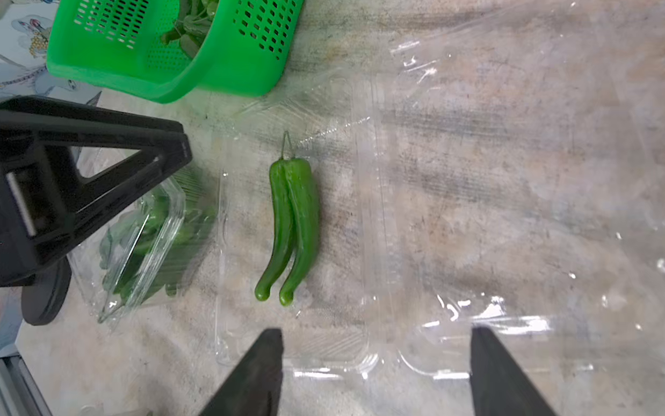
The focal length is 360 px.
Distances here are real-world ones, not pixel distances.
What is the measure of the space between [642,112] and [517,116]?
0.210 ft

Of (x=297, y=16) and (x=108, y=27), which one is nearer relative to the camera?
(x=297, y=16)

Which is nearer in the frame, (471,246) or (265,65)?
(471,246)

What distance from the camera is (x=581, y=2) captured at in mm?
190

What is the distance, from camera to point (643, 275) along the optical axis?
0.551 feet

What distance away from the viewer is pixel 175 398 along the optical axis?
378 millimetres

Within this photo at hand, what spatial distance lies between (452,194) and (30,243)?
21.3 cm

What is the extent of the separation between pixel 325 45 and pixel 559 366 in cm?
28.0

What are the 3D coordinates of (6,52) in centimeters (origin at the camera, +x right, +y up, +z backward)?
(-47.6, 21.8, -56.2)

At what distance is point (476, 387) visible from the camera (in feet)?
0.315

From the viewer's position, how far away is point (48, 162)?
170mm

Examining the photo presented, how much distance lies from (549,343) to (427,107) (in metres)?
0.154

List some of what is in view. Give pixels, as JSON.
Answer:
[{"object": "empty clear pack", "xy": [596, 203]}]

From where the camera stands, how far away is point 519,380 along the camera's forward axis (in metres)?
0.076

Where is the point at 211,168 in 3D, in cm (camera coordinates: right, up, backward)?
(-12.4, 4.2, -39.5)

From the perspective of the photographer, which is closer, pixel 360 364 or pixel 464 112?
pixel 464 112

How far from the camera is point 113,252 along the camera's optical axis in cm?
36.3

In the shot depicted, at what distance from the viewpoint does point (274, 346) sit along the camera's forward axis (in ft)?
0.318
